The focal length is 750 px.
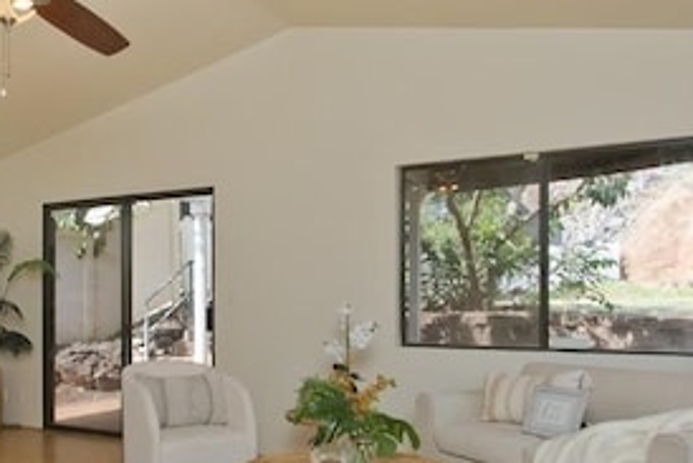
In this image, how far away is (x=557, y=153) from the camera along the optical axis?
541cm

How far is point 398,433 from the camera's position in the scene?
340cm

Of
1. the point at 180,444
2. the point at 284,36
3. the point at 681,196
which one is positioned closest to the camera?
the point at 180,444

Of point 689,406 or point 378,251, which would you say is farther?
point 378,251

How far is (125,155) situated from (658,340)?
449 centimetres

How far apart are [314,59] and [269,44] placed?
0.45 m

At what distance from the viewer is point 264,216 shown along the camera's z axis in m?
6.11

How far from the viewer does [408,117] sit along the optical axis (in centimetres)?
578

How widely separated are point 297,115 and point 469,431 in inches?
111

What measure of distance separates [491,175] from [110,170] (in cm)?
338

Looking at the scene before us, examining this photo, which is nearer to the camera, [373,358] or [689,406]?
[689,406]

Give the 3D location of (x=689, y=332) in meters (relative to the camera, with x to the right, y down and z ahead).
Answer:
(2.05, 0.65, 5.02)

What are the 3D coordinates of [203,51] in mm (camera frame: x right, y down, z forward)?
(-1179, -1434, 6058)

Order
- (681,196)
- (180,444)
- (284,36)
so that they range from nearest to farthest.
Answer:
1. (180,444)
2. (681,196)
3. (284,36)

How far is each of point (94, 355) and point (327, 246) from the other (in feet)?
8.74

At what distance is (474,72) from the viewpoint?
18.4ft

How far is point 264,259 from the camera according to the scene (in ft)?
19.9

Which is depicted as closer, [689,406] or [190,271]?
[689,406]

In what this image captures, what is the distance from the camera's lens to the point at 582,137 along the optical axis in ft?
17.4

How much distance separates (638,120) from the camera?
17.0ft

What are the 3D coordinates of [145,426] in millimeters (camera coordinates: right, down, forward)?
(-1151, 1113, 4072)

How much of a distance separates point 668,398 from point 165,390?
2864 mm

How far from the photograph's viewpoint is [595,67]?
530 centimetres
